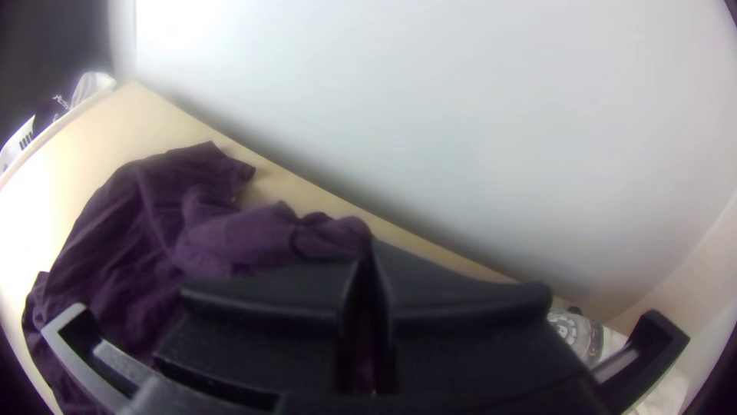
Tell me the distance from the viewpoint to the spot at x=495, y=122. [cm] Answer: That's 33.4 cm.
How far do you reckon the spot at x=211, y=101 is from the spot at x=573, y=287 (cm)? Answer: Looks like 96.2 cm.
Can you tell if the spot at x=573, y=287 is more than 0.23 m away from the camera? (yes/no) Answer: yes
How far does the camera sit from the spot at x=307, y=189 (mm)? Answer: Estimated at 366 mm.
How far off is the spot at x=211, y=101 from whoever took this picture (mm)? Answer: Close to 546 mm.
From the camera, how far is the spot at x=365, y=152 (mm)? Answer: 450 mm, roughly.
